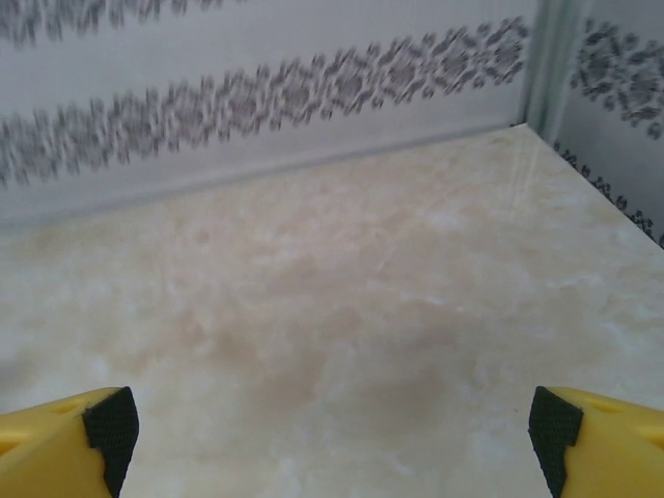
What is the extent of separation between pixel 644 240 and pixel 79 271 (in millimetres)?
500

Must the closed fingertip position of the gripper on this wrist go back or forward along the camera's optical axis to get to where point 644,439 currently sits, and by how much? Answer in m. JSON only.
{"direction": "back", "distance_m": 0.026}

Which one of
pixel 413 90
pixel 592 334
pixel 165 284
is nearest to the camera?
pixel 592 334

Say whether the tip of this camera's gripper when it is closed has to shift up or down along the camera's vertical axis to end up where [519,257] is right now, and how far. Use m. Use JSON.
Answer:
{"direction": "up", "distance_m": 0.032}

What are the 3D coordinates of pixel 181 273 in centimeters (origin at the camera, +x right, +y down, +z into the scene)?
(-13.8, 1.8, 37.1)

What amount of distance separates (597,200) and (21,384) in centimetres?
49.8

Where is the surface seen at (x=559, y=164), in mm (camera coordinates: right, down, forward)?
(229, -90, 407)

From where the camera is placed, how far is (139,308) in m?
0.346

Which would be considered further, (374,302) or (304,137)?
(304,137)

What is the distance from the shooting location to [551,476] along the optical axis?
8.6 centimetres

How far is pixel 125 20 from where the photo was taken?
37.8 centimetres

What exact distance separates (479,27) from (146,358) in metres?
0.452

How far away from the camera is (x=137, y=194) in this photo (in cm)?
48.3

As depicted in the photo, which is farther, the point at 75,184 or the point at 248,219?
the point at 75,184

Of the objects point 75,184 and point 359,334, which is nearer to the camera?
point 359,334

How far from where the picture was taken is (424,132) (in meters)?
0.493

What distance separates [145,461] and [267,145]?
0.345 metres

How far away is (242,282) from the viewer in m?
0.351

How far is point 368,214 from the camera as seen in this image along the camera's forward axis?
1.293ft

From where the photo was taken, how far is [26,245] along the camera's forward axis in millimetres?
437

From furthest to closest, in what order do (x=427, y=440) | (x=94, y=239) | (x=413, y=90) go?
(x=413, y=90) > (x=94, y=239) > (x=427, y=440)

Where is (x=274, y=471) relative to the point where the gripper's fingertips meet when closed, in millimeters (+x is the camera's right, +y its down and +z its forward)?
(-34, 92, 143)

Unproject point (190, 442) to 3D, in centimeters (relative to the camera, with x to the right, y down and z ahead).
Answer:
(-9.0, 11.9, 25.6)

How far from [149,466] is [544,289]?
0.294 metres

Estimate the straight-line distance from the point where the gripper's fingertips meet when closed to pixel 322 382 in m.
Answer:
0.187

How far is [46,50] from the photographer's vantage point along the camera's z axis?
0.385 m

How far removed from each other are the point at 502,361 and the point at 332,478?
0.130 metres
